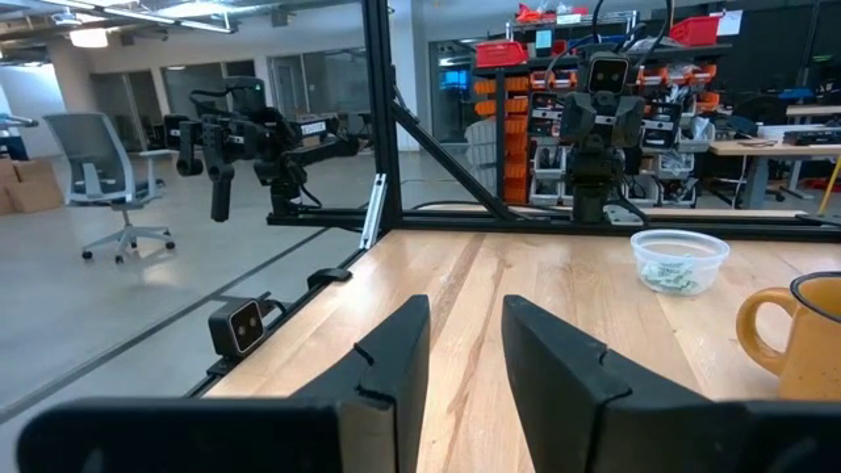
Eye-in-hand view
Lateral offset direction of the mug relative to the TCP: left or right?

right

tcp to the mug along the approach axis, how far
In cm, please.

14.6

What vertical offset, in the gripper frame, lies between the mug and the gripper's approach axis? In cm, please.

13.0 down

